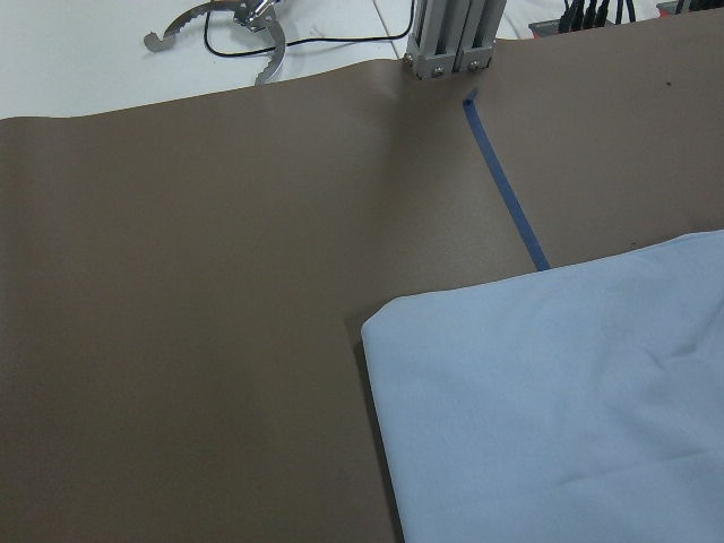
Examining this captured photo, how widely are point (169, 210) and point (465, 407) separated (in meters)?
0.246

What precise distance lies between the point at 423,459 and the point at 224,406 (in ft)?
0.405

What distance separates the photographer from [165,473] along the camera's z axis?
30.3 cm

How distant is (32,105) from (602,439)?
607 millimetres

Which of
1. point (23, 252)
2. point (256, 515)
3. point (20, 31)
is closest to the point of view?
point (256, 515)

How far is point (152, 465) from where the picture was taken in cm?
30.4

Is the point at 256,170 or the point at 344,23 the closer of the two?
the point at 256,170

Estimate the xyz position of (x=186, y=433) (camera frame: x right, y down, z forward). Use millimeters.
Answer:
(-105, 95, 313)

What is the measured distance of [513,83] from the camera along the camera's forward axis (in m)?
0.448

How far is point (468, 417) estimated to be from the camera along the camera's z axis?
0.320 m

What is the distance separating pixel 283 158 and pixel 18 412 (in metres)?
0.242

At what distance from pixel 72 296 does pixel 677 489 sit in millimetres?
393

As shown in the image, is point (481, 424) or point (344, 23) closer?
point (481, 424)

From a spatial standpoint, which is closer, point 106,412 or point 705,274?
point 106,412

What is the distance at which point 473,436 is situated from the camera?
315mm

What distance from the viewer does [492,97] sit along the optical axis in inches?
17.34

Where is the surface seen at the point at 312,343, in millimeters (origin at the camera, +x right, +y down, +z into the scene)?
(-32, 45, 341)

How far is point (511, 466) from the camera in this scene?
307 mm

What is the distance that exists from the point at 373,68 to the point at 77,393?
0.333 meters

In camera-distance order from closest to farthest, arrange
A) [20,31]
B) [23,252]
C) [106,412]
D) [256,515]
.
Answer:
[256,515], [106,412], [23,252], [20,31]

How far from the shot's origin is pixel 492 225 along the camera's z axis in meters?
0.387

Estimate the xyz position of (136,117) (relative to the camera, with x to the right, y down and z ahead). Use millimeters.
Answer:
(-179, -124, 415)

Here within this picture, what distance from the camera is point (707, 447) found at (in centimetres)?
31.8
